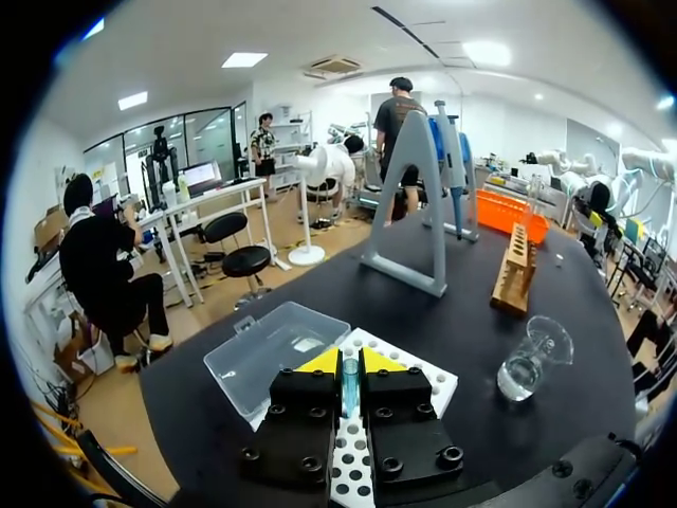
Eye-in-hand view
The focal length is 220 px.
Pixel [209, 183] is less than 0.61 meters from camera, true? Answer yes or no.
no
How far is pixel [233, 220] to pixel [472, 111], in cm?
about 540.8 centimeters
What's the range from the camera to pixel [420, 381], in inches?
about 3.1 inches
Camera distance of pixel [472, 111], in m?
about 3.697 meters
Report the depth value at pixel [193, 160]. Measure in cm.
about 391.6 centimeters
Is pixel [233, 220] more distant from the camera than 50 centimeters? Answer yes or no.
yes
